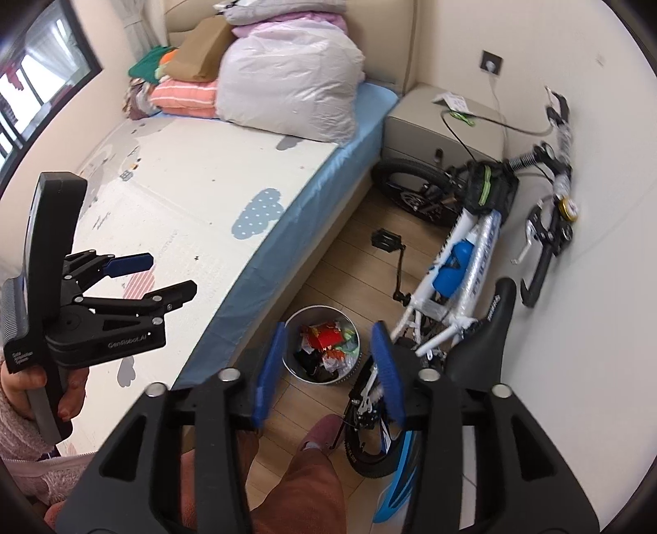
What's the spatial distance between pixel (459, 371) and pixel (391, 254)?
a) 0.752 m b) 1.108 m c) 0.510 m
a
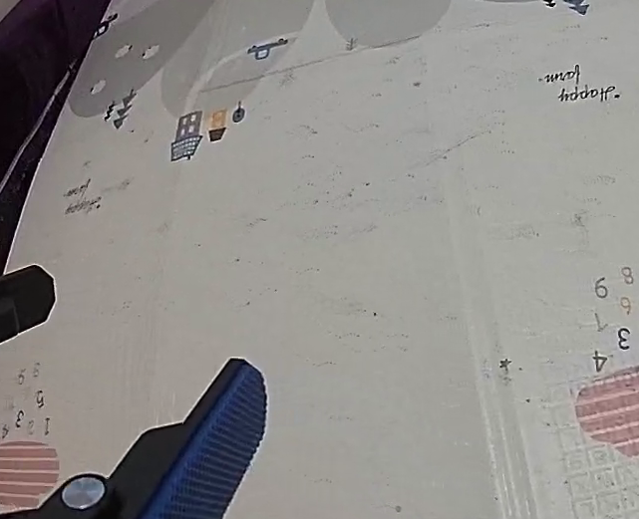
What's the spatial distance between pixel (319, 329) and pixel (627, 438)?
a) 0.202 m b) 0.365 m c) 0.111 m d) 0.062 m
b
